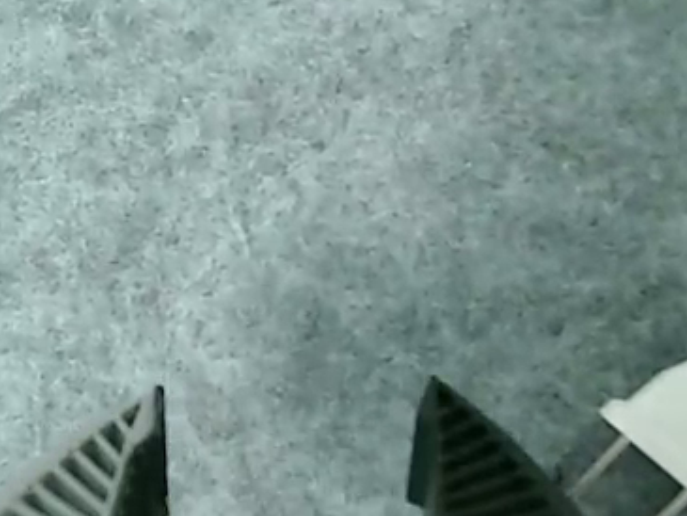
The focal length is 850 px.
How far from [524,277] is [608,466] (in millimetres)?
33

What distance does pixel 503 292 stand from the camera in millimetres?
148

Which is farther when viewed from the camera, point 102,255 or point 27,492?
point 102,255

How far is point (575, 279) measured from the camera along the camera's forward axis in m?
0.147

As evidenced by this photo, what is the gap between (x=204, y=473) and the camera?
15.1 centimetres

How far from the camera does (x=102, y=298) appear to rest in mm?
157

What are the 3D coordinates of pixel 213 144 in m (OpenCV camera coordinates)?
(-0.024, -0.021, 0.158)

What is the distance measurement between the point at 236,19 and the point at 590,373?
89mm

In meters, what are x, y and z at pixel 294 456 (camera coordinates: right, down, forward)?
(-0.009, 0.035, 0.149)

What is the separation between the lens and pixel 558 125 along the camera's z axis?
0.492 ft

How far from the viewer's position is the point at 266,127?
0.514 ft

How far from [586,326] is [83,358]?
0.090 m

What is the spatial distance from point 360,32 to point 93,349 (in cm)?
7.6

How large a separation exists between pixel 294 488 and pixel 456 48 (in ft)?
0.271

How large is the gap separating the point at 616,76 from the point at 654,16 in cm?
1.2

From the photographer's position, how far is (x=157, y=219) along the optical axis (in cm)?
15.7

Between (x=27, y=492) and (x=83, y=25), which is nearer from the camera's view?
(x=27, y=492)

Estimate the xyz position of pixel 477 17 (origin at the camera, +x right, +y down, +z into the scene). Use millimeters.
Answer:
(23, -42, 154)

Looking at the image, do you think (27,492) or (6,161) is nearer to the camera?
(27,492)

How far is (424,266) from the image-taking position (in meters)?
0.150

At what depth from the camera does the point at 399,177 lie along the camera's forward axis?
152 millimetres
